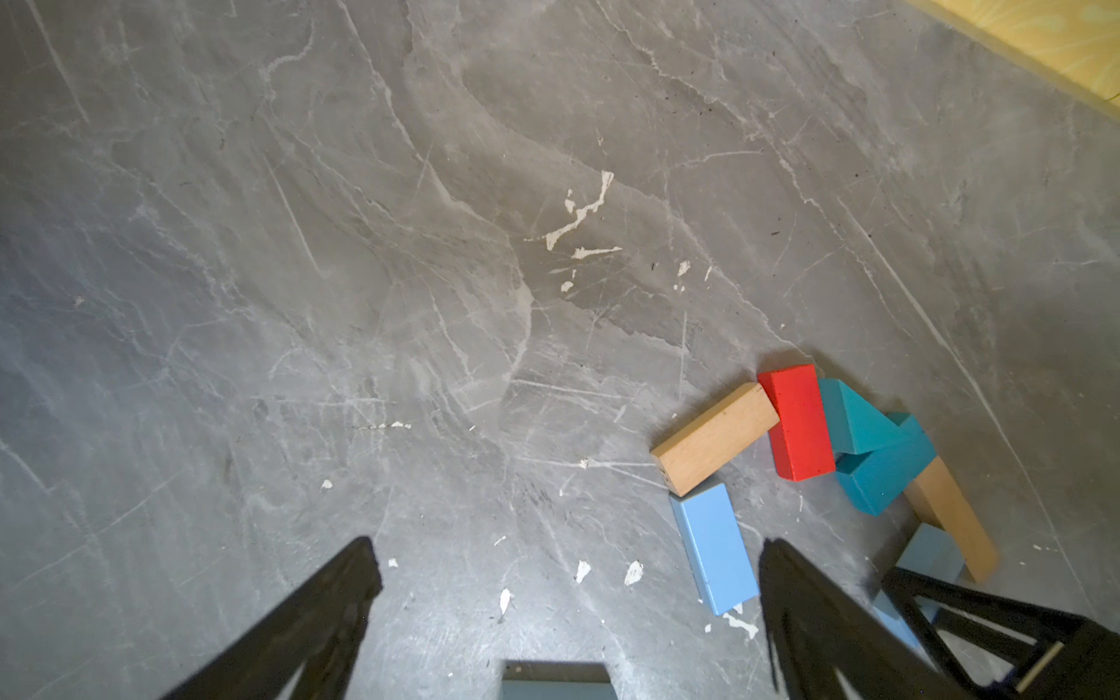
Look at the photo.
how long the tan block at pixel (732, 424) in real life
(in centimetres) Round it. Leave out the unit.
8
